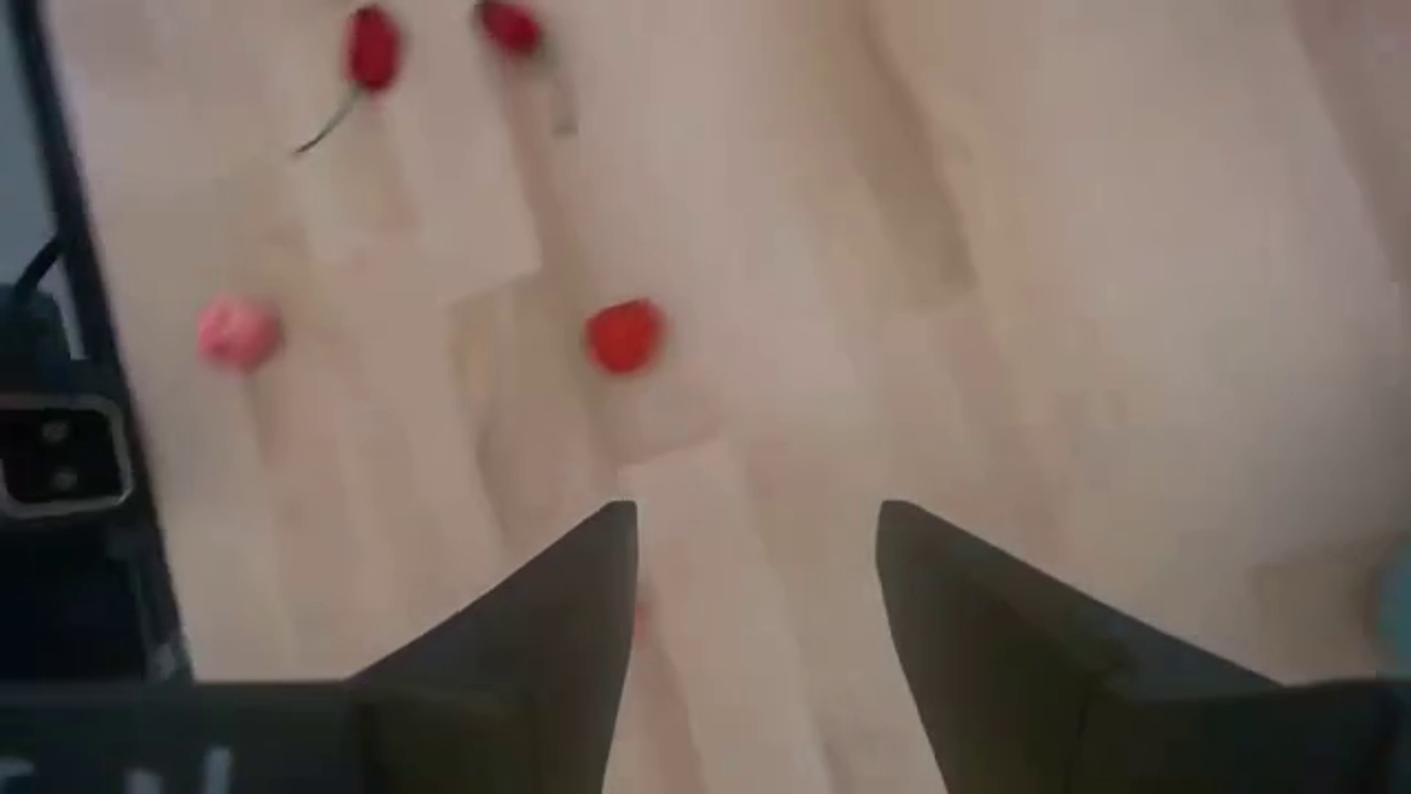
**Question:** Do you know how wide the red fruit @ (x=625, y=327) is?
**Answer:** approximately 27 mm

